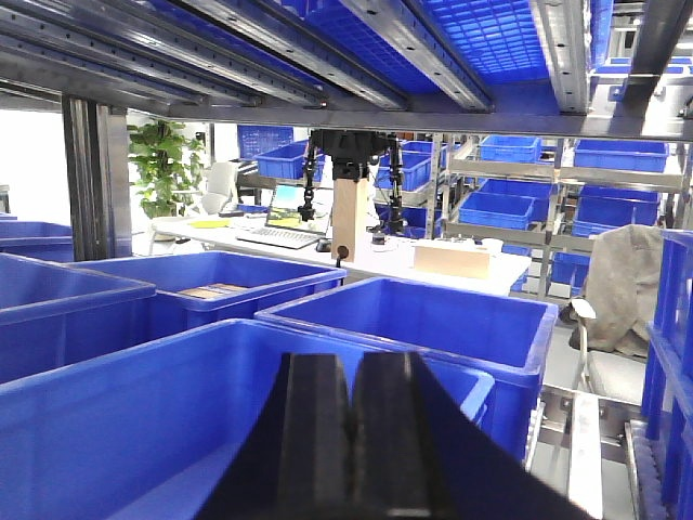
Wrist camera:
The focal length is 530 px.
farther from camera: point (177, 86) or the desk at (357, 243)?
Of the pair point (177, 86) and the desk at (357, 243), the one farther out is the desk at (357, 243).
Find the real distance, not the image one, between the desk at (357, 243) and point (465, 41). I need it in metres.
A straight line from the desk at (357, 243) to point (465, 41) would be 1.223 m long.
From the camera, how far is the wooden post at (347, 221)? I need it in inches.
The wooden post at (347, 221) is at a depth of 70.6 in.
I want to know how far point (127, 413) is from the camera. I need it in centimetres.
From the lens, point (127, 413) is about 48.8 cm away.
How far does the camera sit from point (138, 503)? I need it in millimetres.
Point (138, 503) appears at a camera distance of 503 mm.
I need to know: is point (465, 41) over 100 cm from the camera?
No.
